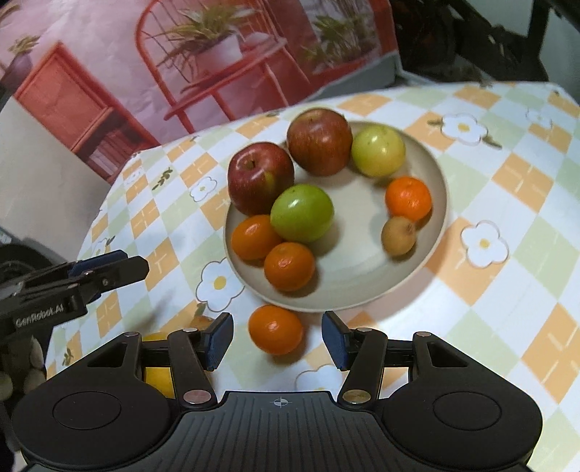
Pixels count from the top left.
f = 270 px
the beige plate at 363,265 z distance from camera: 7.8 in
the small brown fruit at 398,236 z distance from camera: 6.8 in
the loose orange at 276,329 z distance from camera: 6.9 in
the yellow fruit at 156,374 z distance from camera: 6.3 in
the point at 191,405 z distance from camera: 2.1 in
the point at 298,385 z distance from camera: 7.0 in
